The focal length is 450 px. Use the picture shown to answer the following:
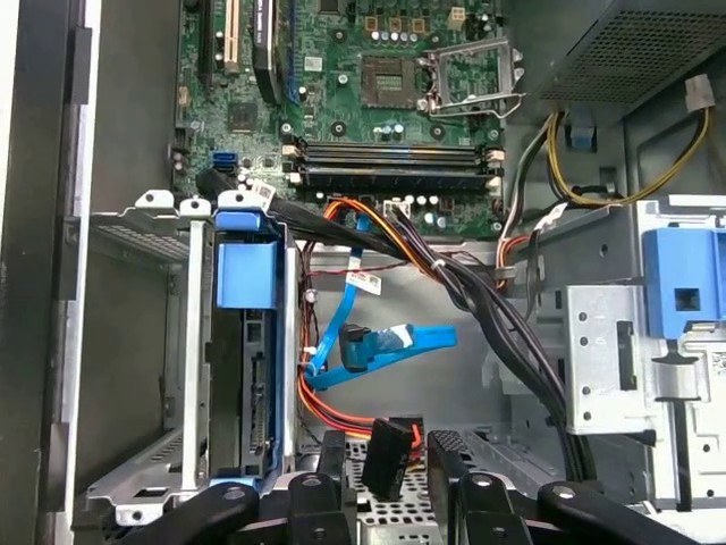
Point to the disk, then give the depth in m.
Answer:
(246, 392), 0.183 m

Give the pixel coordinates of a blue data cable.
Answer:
(386,342)

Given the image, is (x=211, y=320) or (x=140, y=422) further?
(x=140, y=422)

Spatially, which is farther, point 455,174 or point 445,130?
point 445,130

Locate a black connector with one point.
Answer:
(388,458)

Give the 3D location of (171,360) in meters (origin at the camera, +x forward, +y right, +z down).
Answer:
(0.324, -0.136, 0.060)

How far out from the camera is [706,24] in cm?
23.6

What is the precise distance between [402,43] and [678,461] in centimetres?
32.0

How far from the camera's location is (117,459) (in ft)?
0.769

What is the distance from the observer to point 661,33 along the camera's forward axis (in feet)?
0.798

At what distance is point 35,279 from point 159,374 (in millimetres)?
162

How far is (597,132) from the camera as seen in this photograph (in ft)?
1.187

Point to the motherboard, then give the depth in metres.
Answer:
[386, 102], 0.339 metres

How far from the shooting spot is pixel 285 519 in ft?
0.334

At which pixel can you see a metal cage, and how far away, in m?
[191, 342], 0.181 m

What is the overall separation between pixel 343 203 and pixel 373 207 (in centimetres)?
2.4

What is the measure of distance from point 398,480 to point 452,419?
7.53 inches

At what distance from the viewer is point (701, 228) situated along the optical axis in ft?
0.607

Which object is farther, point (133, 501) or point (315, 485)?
point (133, 501)

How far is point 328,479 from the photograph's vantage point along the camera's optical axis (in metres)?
0.116

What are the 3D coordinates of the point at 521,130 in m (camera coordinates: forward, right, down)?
(0.357, 0.128, -0.117)

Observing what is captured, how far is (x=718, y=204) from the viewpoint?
7.43 inches
